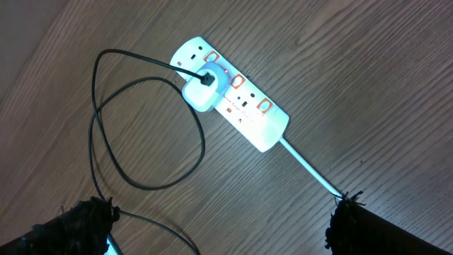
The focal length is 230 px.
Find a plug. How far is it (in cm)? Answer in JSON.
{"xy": [203, 92], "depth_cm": 31.9}
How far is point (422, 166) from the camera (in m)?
0.309
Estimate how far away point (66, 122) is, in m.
0.451
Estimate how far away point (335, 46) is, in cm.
32.7
